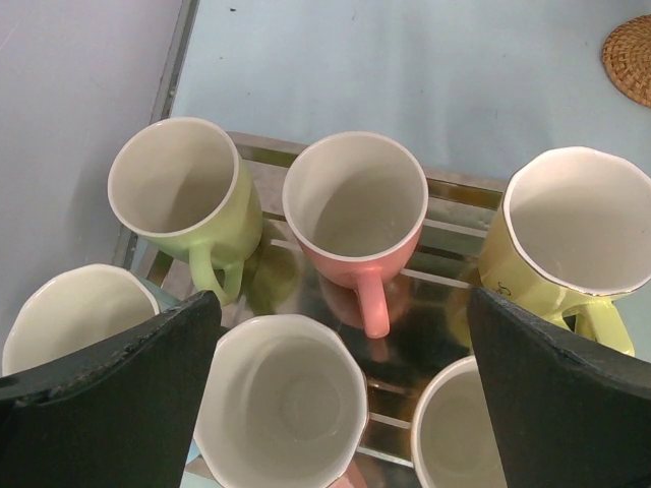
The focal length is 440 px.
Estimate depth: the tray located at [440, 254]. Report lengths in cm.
33.3
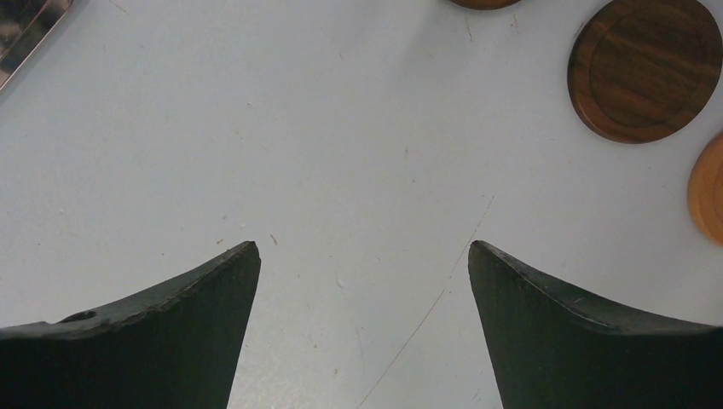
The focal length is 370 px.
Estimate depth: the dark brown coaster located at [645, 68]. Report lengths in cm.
22.1
